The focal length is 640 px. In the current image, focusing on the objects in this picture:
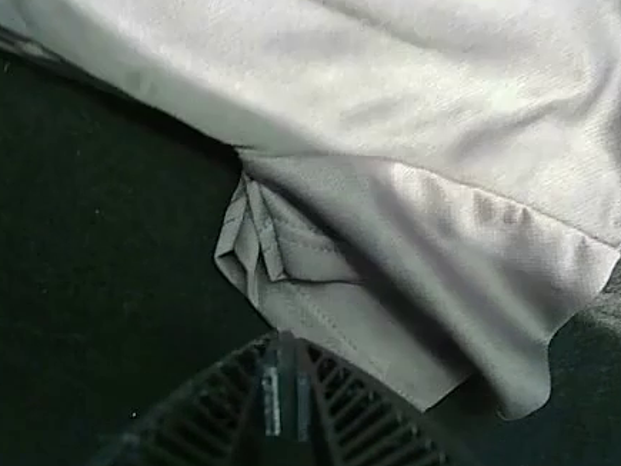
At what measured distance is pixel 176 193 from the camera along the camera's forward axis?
228 millimetres

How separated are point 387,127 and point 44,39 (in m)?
0.11

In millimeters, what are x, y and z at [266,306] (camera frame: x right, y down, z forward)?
(-17, 27, 240)

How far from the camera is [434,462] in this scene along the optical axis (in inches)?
3.68

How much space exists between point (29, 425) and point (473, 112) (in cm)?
20.5

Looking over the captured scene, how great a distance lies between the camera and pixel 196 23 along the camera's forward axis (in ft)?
0.69

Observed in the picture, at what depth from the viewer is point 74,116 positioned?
222 mm

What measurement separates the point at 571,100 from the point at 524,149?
0.02 metres

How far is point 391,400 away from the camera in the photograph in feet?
0.36

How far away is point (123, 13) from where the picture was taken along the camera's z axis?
0.21 m

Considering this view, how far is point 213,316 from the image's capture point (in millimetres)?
240

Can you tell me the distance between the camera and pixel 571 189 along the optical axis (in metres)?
0.23

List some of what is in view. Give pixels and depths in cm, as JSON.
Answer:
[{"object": "grey sleeve", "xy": [337, 260], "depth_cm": 23.4}]

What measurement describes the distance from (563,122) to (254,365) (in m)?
0.15

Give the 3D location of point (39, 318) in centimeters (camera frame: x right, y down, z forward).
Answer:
(-10.0, 3.1, 24.2)
